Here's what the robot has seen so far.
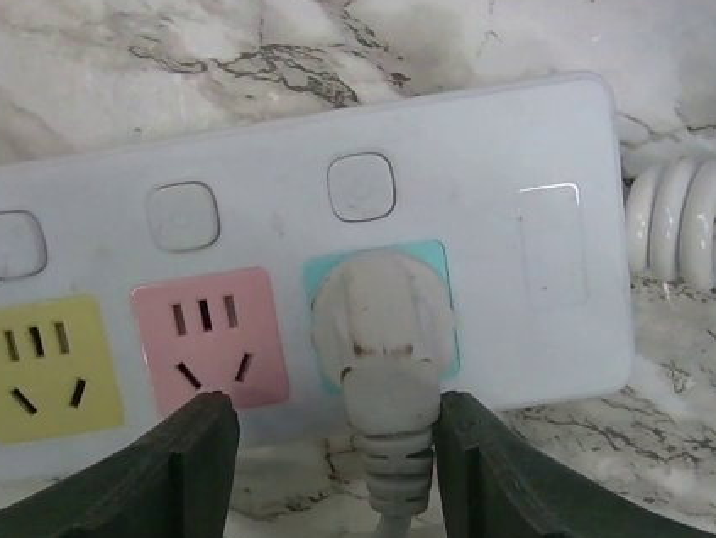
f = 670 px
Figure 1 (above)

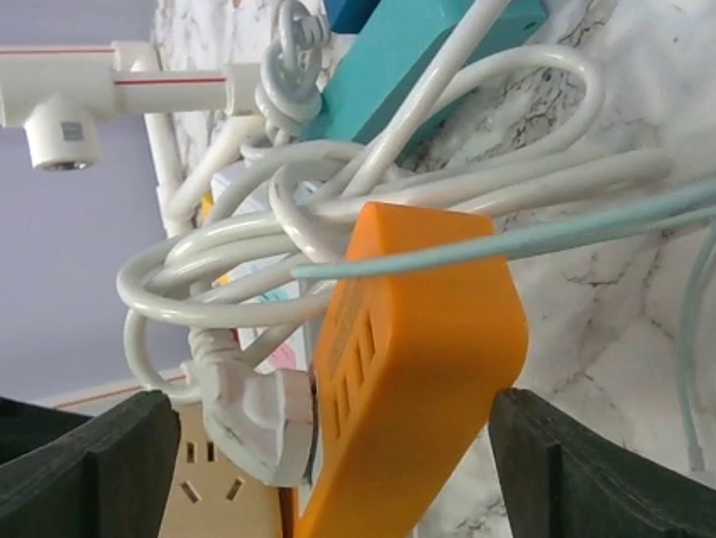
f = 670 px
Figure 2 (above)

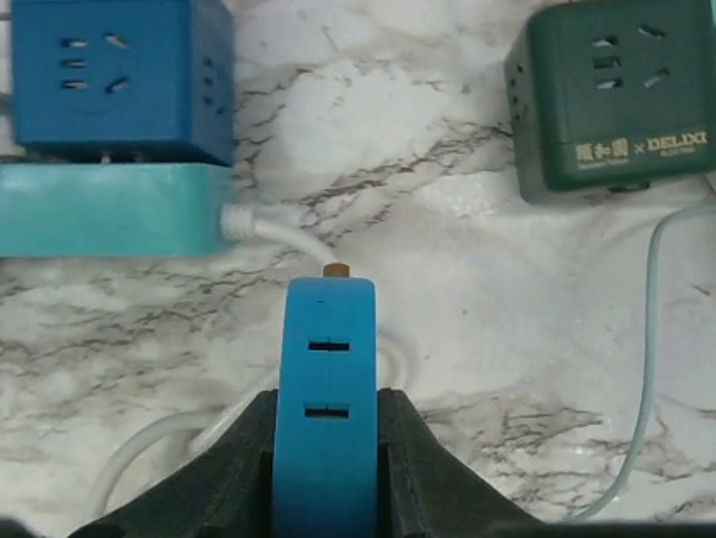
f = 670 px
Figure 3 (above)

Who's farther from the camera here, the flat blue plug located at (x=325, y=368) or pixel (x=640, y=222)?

Pixel (x=640, y=222)

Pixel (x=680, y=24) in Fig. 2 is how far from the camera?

0.207 metres

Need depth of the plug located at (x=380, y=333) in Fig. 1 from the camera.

0.136 metres

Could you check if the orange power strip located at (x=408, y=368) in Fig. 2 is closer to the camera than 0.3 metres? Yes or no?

Yes

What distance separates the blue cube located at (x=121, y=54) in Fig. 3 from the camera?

0.210 metres

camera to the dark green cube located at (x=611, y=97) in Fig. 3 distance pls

0.205 metres

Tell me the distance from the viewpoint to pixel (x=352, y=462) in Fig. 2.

0.159 metres

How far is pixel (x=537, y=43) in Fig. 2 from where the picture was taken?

0.261 metres

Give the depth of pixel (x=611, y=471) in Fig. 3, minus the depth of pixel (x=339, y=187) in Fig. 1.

0.109 metres

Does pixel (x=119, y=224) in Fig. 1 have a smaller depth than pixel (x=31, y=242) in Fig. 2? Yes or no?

Yes

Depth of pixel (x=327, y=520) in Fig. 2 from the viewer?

0.178 metres

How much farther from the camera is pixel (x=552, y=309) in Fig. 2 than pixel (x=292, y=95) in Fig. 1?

0.091 metres

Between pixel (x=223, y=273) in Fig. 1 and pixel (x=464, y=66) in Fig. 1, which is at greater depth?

Pixel (x=464, y=66) in Fig. 1

